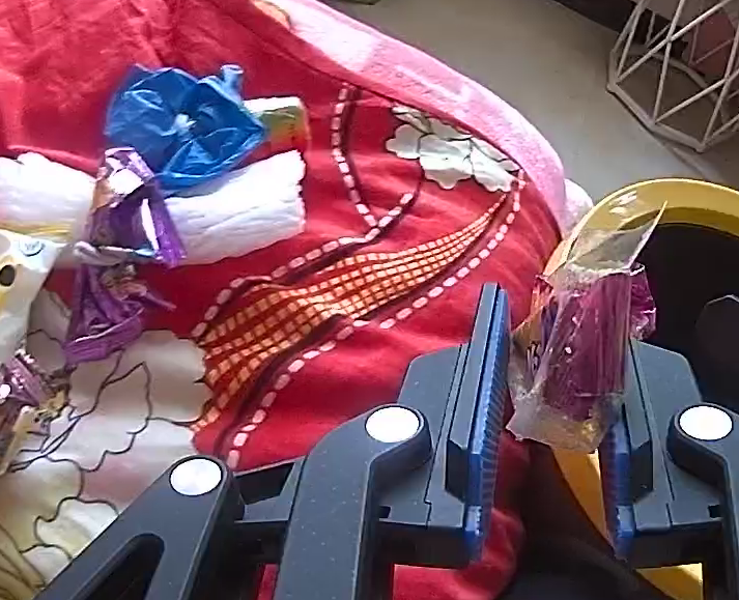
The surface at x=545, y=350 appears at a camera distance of 3.7in.
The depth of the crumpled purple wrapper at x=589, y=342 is 3.5in.
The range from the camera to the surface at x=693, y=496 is 2.7in.
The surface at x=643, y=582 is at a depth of 10.0in.
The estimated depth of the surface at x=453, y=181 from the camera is 13.1in.
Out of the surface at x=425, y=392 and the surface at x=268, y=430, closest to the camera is the surface at x=425, y=392.
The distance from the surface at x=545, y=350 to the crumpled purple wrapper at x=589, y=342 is 0.3in.
